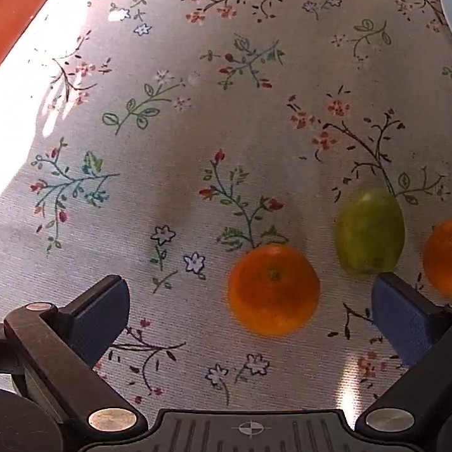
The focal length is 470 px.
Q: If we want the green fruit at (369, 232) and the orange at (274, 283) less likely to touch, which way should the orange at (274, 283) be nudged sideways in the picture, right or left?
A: Left
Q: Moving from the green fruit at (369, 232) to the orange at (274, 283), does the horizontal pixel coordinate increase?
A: No
